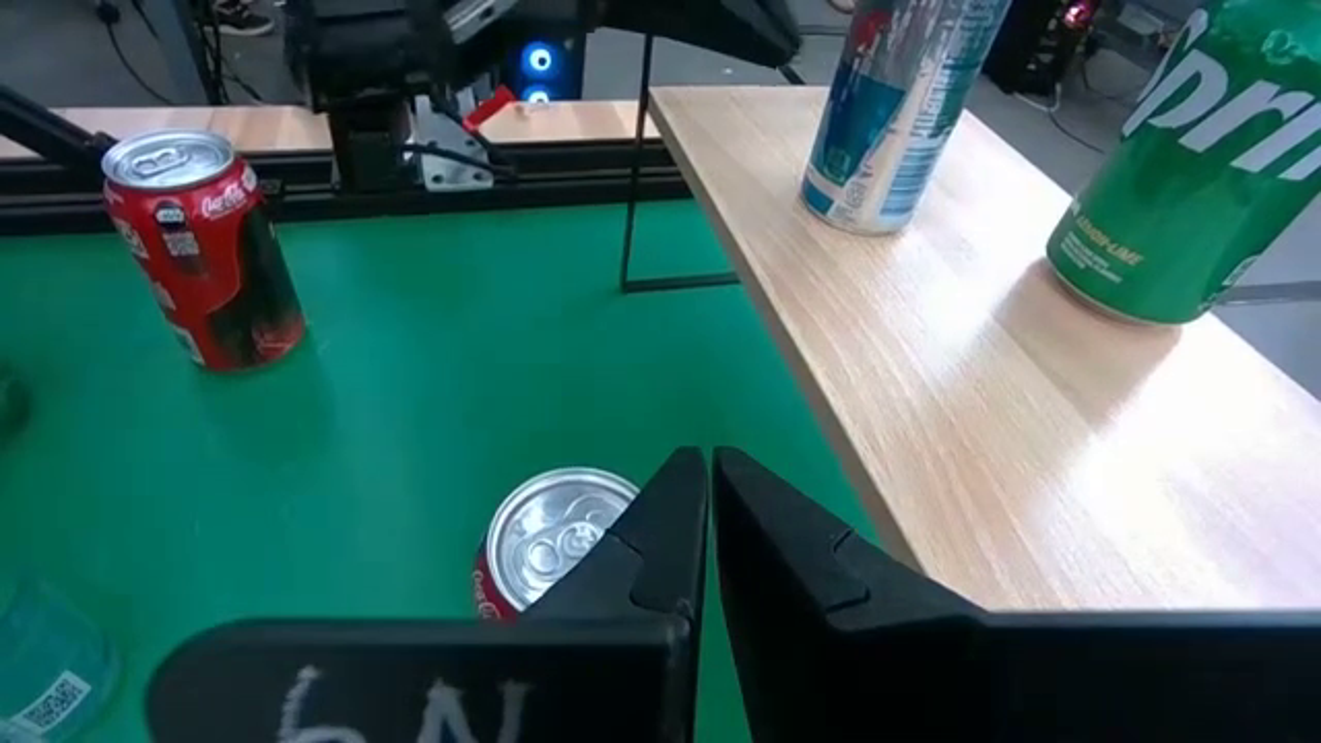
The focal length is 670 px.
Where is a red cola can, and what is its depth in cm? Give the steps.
Position in the image: (186, 205)
Endpoints: (162, 134), (240, 368)
Apparent size = sqrt((240 - 162)^2 + (368 - 134)^2) = 247 px
Real size ≈ 12.6 cm
Distance = focal length * real size / apparent size = 670 * 12.6 / 247 = 34.2 cm
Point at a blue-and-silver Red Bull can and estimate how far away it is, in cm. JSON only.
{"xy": [919, 40], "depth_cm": 23.6}
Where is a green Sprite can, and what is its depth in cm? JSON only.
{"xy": [1204, 184], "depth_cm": 22.6}
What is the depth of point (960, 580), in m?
0.183
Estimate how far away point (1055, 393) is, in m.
0.240
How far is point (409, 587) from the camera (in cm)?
31.1
